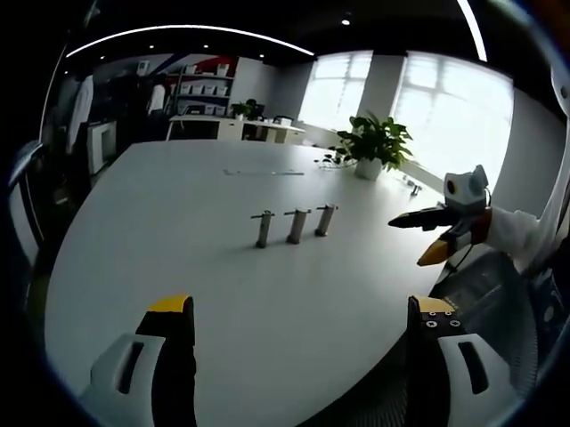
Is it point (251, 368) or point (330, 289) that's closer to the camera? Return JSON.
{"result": "point (251, 368)"}
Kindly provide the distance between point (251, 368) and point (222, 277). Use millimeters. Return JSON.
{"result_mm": 127}
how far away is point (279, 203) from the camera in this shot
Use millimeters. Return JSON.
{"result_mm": 454}
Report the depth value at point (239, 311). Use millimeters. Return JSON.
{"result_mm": 194}
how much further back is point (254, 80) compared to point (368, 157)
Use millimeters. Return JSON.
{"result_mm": 3499}
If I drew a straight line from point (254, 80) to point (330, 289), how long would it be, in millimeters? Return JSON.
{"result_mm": 5908}
